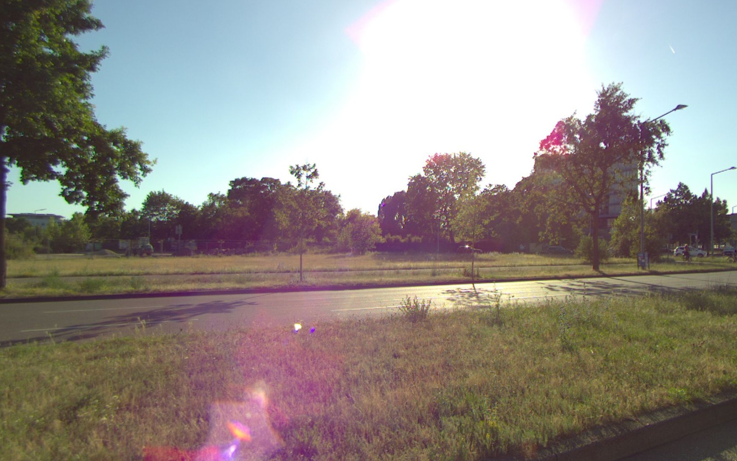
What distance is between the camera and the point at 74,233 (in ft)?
251

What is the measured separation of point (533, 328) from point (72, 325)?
8.25 m

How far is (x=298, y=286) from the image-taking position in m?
16.8

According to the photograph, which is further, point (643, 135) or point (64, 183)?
point (643, 135)

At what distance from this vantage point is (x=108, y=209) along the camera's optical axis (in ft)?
49.3

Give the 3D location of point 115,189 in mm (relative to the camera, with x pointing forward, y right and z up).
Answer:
(14192, -8127, 1253)

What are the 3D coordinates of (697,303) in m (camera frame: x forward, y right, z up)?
(9.22, 6.69, -1.44)

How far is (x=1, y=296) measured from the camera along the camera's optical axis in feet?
41.1

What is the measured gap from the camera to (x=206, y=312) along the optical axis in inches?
403

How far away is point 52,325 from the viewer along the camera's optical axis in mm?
8322

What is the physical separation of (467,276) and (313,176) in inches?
344

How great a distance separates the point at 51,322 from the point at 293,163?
10.9m

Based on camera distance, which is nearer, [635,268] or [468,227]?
[468,227]

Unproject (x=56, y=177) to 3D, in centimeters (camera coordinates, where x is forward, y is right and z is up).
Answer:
(1553, -1096, 177)

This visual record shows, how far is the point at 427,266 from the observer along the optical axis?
29226mm

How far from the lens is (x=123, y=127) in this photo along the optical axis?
46.8 feet

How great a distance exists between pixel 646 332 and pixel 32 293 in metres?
15.5

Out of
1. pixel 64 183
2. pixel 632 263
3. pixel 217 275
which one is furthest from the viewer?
pixel 632 263

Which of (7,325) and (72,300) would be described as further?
(72,300)

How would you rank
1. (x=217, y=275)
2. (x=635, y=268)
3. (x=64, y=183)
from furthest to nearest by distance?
1. (x=635, y=268)
2. (x=217, y=275)
3. (x=64, y=183)

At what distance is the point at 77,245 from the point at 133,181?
77423 mm

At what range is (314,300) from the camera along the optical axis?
13143mm

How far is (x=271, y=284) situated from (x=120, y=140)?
6.83m
